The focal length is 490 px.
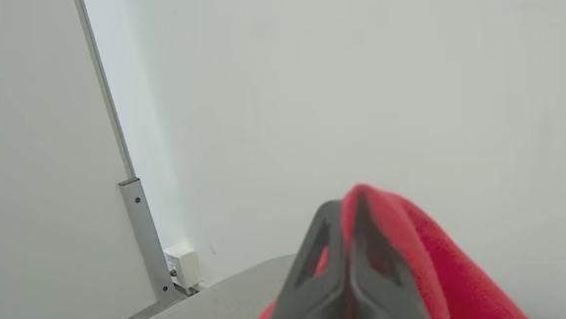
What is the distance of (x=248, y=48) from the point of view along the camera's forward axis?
0.83 meters

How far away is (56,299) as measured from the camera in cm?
100.6

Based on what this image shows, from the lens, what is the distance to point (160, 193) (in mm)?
1134

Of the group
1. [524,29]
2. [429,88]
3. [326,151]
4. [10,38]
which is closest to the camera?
[524,29]

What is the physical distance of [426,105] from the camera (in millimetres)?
575

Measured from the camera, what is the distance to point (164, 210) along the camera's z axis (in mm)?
1140

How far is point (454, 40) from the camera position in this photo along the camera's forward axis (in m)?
0.53

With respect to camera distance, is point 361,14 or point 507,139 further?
point 361,14

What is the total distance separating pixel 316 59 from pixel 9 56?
58.5 centimetres

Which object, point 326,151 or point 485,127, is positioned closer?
point 485,127

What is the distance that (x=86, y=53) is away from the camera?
41.10 inches

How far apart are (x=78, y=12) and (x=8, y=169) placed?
12.55 inches

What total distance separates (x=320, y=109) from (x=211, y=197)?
15.55 inches

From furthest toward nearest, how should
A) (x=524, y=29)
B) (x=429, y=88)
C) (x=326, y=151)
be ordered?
(x=326, y=151) → (x=429, y=88) → (x=524, y=29)

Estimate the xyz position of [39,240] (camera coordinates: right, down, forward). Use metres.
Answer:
(-0.452, 0.155, 0.988)

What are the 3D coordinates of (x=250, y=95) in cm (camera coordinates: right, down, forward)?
(-5.1, -10.7, 85.0)

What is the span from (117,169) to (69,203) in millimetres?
113

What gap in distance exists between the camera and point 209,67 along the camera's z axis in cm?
92.5

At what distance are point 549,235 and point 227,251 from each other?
68.8cm

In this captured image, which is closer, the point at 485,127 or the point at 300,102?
the point at 485,127

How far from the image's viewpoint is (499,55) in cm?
48.7

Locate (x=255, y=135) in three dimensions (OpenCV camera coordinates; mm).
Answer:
(-45, -40, 864)

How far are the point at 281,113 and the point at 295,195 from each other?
13.6 cm
